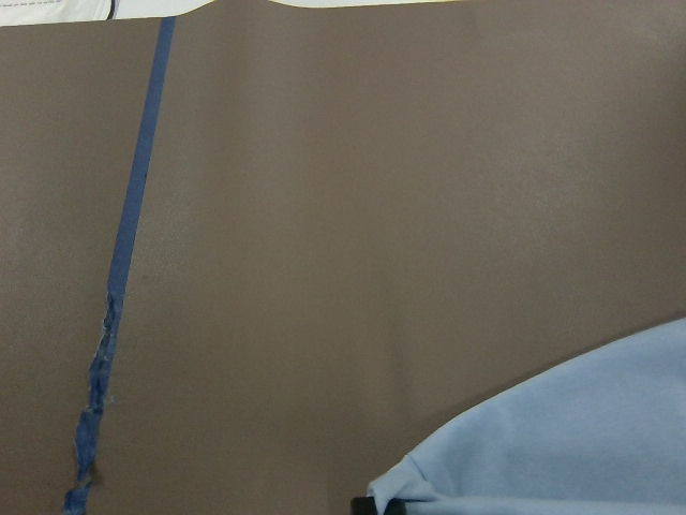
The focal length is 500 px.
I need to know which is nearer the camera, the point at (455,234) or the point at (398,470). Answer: point at (398,470)
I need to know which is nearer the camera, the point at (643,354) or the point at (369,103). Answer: point at (643,354)
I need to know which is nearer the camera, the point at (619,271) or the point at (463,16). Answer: point at (619,271)
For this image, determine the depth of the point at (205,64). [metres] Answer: 0.315
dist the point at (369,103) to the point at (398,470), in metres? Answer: 0.201
